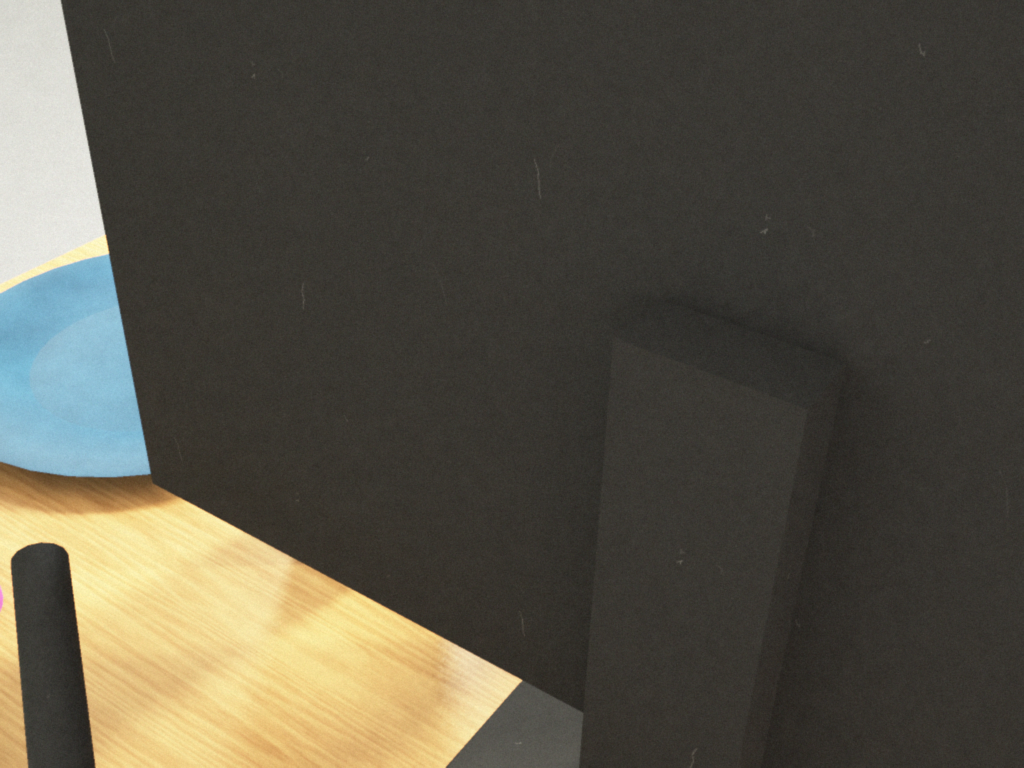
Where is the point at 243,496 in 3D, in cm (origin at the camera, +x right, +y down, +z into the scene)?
(-11.3, 4.7, 52.0)

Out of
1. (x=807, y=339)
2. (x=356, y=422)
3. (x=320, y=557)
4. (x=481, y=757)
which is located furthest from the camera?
(x=481, y=757)

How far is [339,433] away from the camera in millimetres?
461

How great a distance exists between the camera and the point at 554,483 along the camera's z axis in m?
0.406

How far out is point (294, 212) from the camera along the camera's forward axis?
1.364 feet

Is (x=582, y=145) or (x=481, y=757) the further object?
(x=481, y=757)

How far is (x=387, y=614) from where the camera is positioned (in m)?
0.627

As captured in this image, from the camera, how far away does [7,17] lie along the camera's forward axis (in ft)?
11.435

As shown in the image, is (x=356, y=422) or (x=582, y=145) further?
(x=356, y=422)

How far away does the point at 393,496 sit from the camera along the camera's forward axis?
46.0 cm

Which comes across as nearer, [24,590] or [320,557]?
[24,590]

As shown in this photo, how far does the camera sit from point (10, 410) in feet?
2.446

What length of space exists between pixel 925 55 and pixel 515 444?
18.8 centimetres

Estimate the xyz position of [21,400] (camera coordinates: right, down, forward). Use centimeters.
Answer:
(-30.2, 1.0, 75.9)

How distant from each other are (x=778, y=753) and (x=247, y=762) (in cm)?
25.6

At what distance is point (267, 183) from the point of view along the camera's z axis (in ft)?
1.367

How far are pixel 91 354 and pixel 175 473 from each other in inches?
11.75

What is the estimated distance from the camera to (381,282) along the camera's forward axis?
1.338 feet

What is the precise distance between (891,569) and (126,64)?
30.2 centimetres

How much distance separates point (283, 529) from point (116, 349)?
0.351m

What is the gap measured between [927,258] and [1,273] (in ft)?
7.524

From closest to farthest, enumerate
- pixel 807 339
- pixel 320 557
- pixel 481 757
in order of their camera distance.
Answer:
1. pixel 807 339
2. pixel 320 557
3. pixel 481 757

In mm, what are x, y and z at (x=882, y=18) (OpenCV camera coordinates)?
(82, -81, 273)
